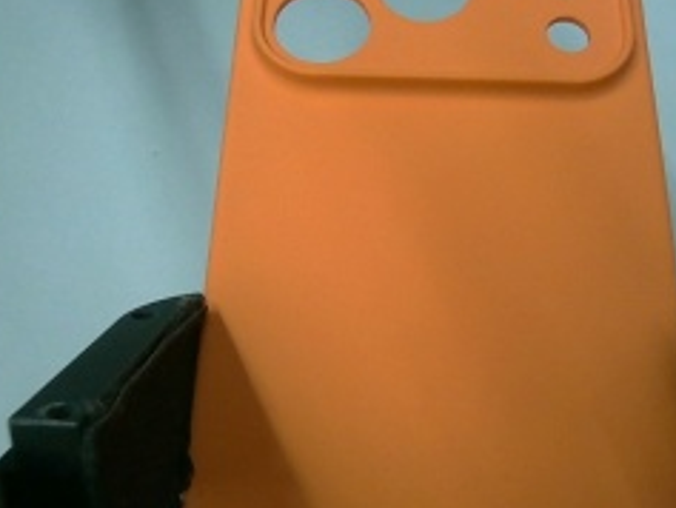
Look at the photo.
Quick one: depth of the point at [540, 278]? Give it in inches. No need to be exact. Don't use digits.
Three inches.

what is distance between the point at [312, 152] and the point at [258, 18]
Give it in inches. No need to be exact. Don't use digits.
One inch.

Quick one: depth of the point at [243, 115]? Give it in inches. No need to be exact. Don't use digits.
Four inches.

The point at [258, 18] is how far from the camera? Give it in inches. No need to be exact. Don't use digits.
Four inches.

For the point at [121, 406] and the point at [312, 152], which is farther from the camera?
The point at [312, 152].

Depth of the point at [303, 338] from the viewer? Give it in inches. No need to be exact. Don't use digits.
Three inches.

